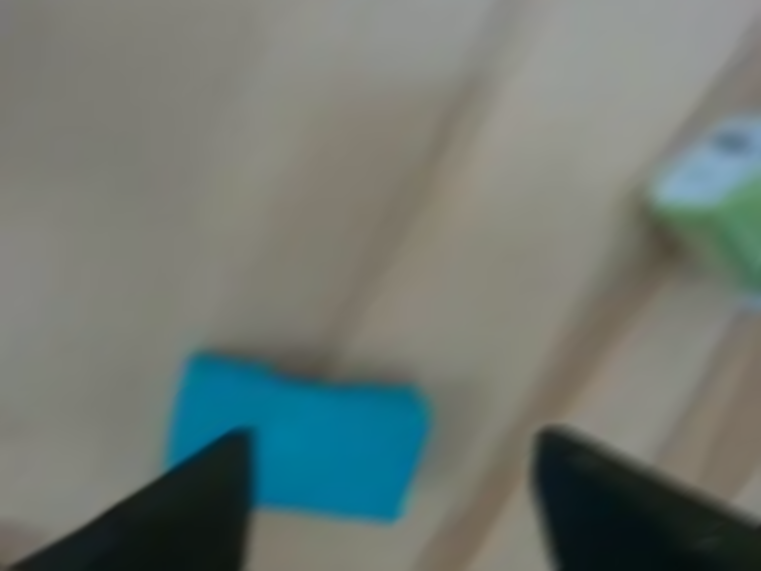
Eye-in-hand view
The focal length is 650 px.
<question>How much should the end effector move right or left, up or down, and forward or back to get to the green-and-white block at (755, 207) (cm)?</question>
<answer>8.1 centimeters right / 3.5 centimeters up / 4.6 centimeters forward</answer>
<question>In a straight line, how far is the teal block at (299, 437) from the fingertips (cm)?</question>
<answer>5.8 centimeters</answer>
